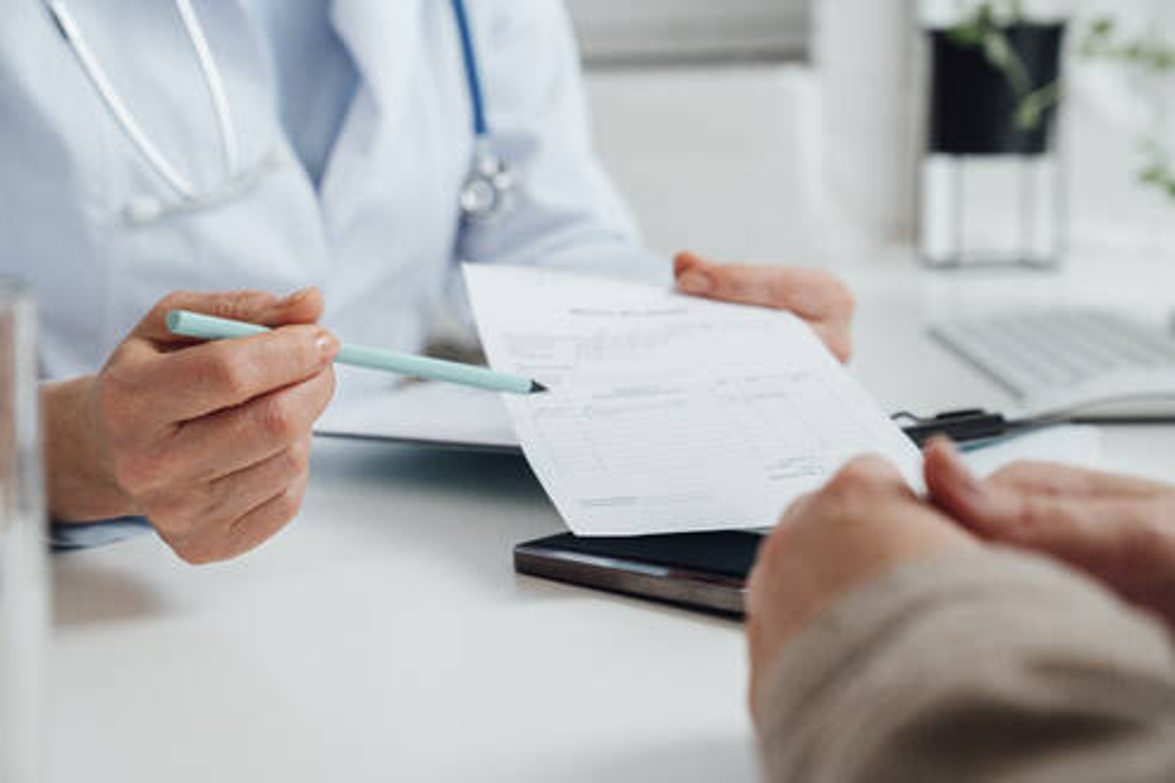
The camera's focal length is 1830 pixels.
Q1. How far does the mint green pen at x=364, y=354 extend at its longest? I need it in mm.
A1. 156

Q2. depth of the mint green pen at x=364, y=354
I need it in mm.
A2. 747

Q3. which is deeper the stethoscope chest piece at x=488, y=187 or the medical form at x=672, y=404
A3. stethoscope chest piece

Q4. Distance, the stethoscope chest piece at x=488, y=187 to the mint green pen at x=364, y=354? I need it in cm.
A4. 43.2

